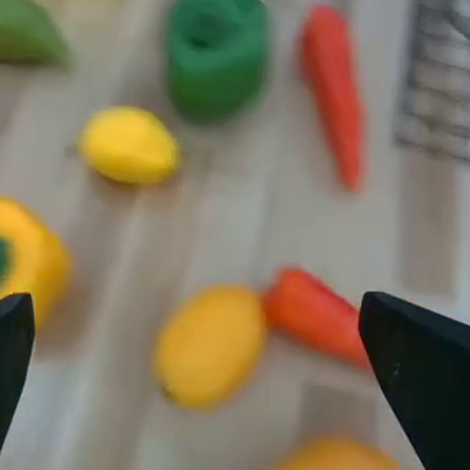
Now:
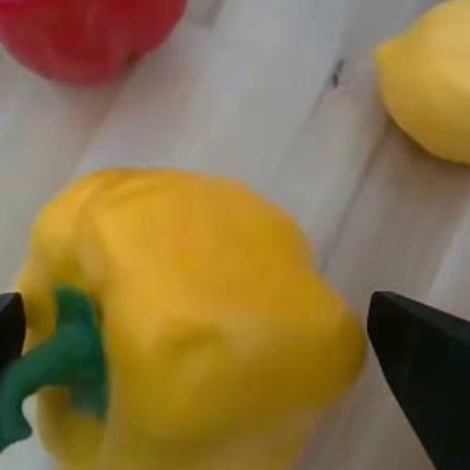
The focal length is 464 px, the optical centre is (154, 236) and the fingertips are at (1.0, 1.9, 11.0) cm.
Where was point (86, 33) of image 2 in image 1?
out of view
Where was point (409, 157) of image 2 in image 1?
[107, 184]
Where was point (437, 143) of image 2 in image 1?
[115, 175]
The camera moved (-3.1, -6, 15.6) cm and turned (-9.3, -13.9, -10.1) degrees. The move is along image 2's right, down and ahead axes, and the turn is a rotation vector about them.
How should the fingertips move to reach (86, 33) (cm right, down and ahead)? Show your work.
Same point in image 1: out of view, so can't triangulate
Estimated depth: about 13.7 cm
Right of the camera = (x - centre x) * depth / focal length = (86 - 154) * 13.7 / 464 = -2.0 cm
Down from the camera = (y - centre y) * depth / focal length = (33 - 236) * 13.7 / 464 = -6.0 cm
Offset = (right, down, depth) - fingertips = (-2.0, -6.0, 13.7) - (1.0, 1.9, 11.0) = (-3.0, -7.9, 2.7) cm
If I closed now, would that point be between the fingertips? no
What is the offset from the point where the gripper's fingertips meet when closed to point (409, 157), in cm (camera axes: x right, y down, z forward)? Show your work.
Same point in image 1: (107, 184)
Lens distortion: small
Without the rotation = (107, 184) rotated by (9.3, 13.9, 10.1) degrees = (237, 107)
Shift in x = 237 - 409 = -172 px
Pixels from centre = 237 - 154 = 83 px
Depth = (focal length * move right - pixels from centre * move ahead) / shift = (464 * (-3.1) - 83 * 15.6) / (-172) = (-1438.4 - 1294.8) / (-172) = -2733.2 / (-172) = 15.9 cm
Right of the camera = (x - centre x) * depth / focal length = (409 - 154) * 15.9 / 464 = 8.7 cm
Down from the camera = (y - centre y) * depth / focal length = (157 - 236) * 15.9 / 464 = -2.7 cm
Offset = (right, down, depth) - fingertips = (8.7, -2.7, 15.9) - (1.0, 1.9, 11.0) = (7.7, -4.6, 4.9) cm
If I closed now, would that point be between the fingertips? no
